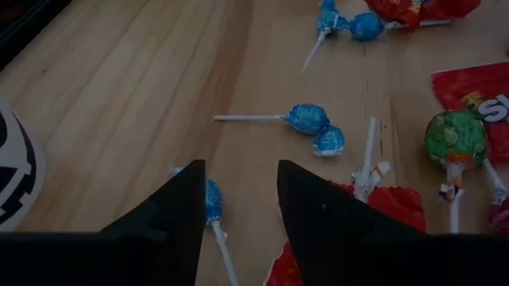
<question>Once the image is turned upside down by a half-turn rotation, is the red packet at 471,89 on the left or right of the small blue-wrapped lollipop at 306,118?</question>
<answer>Left.</answer>
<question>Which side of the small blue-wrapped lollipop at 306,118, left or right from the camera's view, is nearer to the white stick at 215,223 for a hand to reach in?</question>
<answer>Left.</answer>
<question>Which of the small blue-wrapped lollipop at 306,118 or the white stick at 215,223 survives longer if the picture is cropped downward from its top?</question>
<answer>The white stick.</answer>
